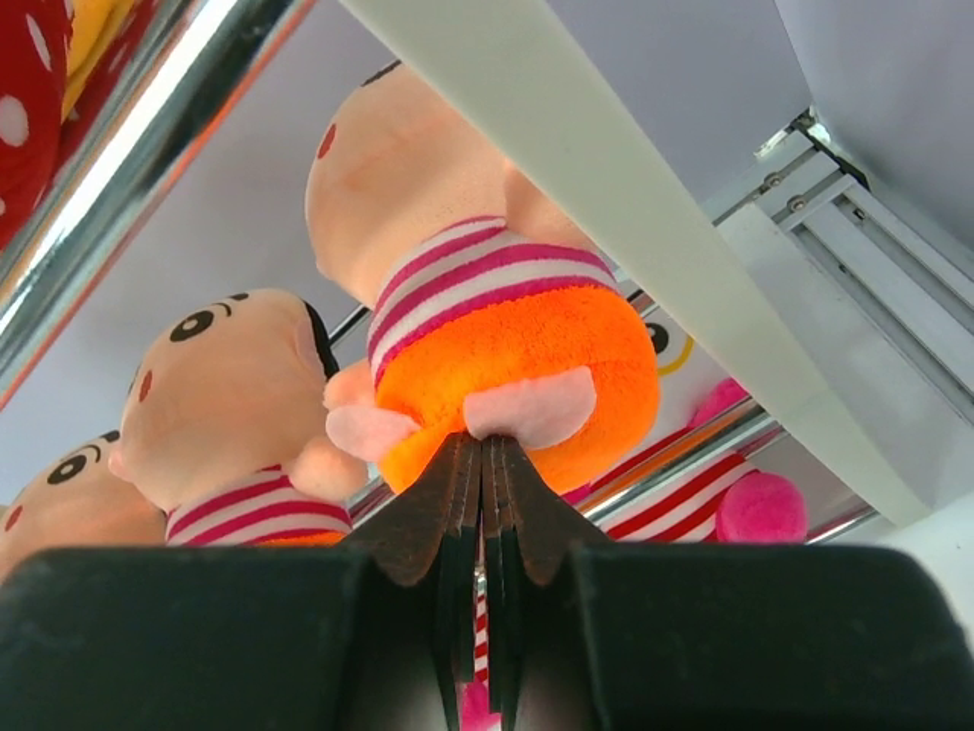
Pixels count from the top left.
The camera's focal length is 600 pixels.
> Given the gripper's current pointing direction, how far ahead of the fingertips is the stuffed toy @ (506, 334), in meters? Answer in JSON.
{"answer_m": 0.014}
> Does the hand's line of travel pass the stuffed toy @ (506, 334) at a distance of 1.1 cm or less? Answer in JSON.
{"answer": false}
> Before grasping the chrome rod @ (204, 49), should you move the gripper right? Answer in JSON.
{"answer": false}
